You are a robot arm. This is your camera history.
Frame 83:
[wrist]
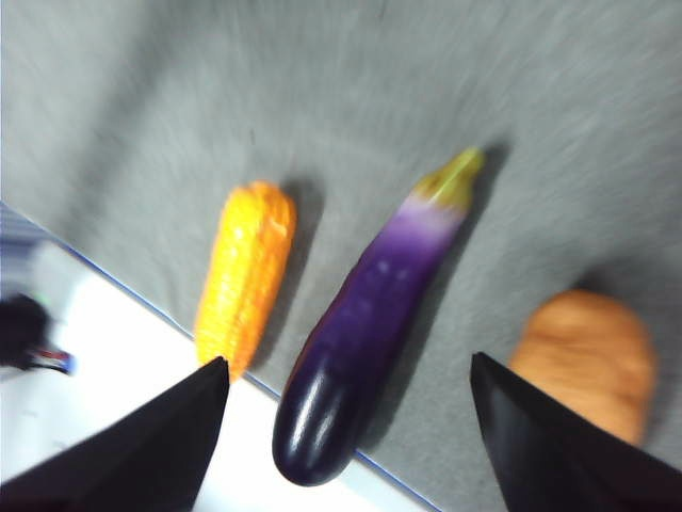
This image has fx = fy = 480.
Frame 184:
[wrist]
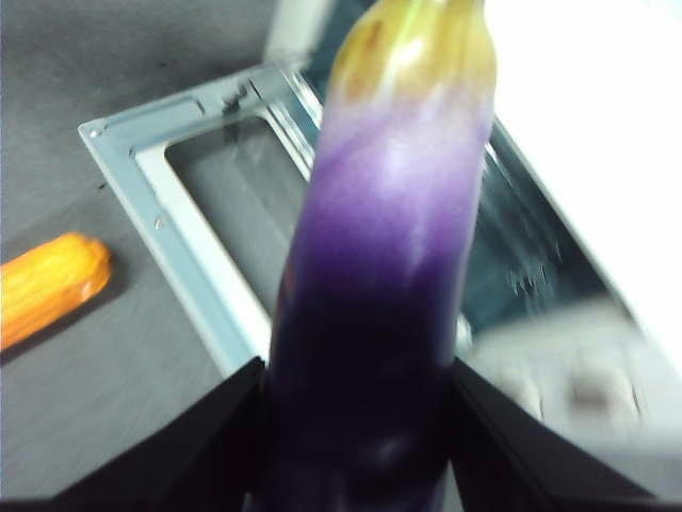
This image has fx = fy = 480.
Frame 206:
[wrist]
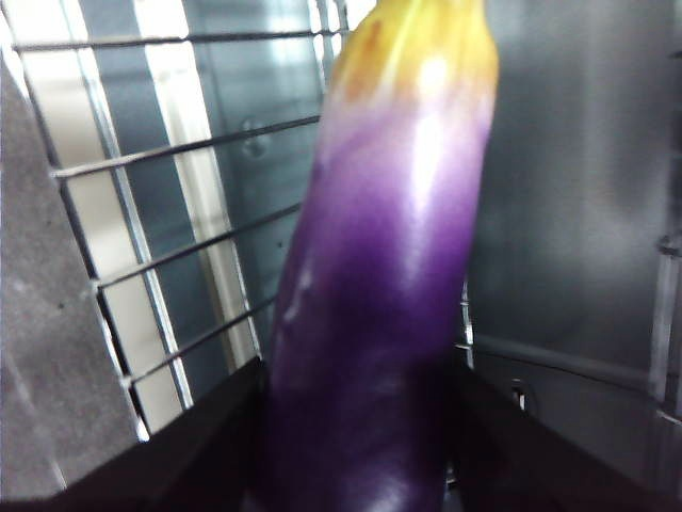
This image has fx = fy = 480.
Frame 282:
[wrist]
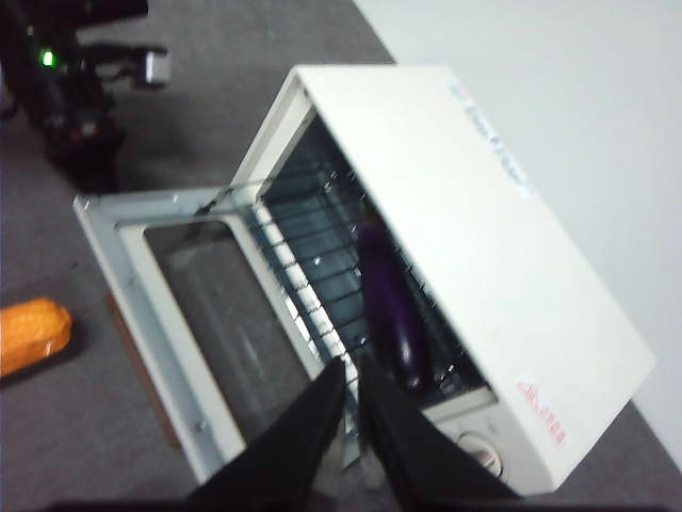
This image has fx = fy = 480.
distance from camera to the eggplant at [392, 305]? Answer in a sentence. Relative to the camera, the eggplant at [392, 305] sits at a depth of 41.5 cm.
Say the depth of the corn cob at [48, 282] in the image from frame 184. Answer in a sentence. The corn cob at [48, 282] in the image from frame 184 has a depth from the camera of 29.3 cm.
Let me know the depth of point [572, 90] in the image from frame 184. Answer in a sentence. The camera is separated from point [572, 90] in the image from frame 184 by 26.8 cm.
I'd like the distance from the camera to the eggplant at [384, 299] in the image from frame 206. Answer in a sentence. The eggplant at [384, 299] in the image from frame 206 appears at a camera distance of 8.5 cm.
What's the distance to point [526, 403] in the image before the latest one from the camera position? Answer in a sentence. Point [526, 403] in the image before the latest one lies at roughly 31.7 cm from the camera.
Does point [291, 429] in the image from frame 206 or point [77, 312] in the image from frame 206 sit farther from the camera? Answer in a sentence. For point [291, 429] in the image from frame 206 versus point [77, 312] in the image from frame 206, the deeper object is point [77, 312] in the image from frame 206.
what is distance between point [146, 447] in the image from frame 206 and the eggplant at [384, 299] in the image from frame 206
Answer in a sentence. Measured in 3D, the distance from point [146, 447] in the image from frame 206 to the eggplant at [384, 299] in the image from frame 206 is 4.7 cm.
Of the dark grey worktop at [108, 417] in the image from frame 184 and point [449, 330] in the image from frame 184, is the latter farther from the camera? No.
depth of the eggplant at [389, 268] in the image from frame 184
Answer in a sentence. The camera is separated from the eggplant at [389, 268] in the image from frame 184 by 8.3 cm.
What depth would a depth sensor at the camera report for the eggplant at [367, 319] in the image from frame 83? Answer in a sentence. Measured from the camera, the eggplant at [367, 319] in the image from frame 83 is 24.9 cm away.
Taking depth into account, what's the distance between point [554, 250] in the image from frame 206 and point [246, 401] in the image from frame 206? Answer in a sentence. A string stretched from point [554, 250] in the image from frame 206 to point [246, 401] in the image from frame 206 would measure 22.7 cm.
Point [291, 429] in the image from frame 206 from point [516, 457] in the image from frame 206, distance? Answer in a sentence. Measured in 3D, the distance from point [291, 429] in the image from frame 206 to point [516, 457] in the image from frame 206 is 3.9 cm.
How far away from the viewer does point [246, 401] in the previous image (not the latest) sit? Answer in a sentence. The camera is separated from point [246, 401] in the previous image (not the latest) by 9.9 cm.
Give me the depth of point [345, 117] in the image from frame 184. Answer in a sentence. From the lens, point [345, 117] in the image from frame 184 is about 8.8 cm away.
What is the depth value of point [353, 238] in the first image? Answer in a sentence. Along the camera's viewing axis, point [353, 238] in the first image is 29.9 cm out.
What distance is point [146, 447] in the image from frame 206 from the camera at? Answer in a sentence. Along the camera's viewing axis, point [146, 447] in the image from frame 206 is 8.0 cm out.
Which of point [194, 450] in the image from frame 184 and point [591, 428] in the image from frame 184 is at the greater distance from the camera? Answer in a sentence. Out of point [194, 450] in the image from frame 184 and point [591, 428] in the image from frame 184, the one further from the camera is point [591, 428] in the image from frame 184.
